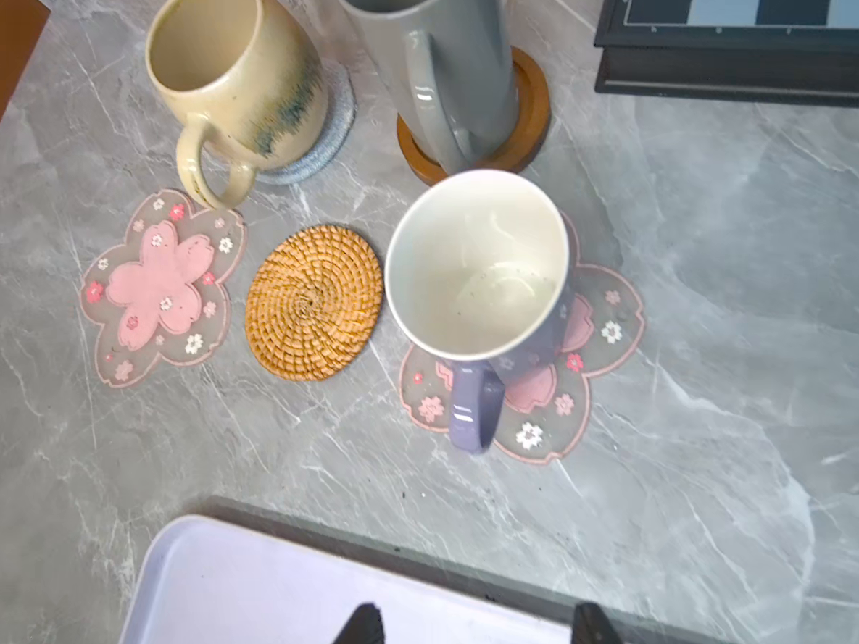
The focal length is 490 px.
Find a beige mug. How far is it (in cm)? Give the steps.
Pixel: (229, 78)
Edge pixels: (168, 106), (320, 61)
Size in pixels = √((320 − 168)² + (106 − 61)²) = 159 px
Physical size ≈ 9.7 cm
Distance = focal length × physical size / size in pixels = 490 × 9.7 / 159 = 29.9 cm
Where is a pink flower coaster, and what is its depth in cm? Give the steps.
Pixel: (151, 293)
Edge pixels: (138, 381), (178, 192)
Size in pixels = √((178 − 138)² + (381 − 192)²) = 193 px
Physical size ≈ 14.7 cm
Distance = focal length × physical size / size in pixels = 490 × 14.7 / 193 = 37.3 cm
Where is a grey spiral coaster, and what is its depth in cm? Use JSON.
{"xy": [301, 169], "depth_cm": 37.1}
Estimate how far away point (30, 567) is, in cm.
35.0
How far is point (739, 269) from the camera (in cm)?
28.0
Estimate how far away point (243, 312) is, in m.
0.36
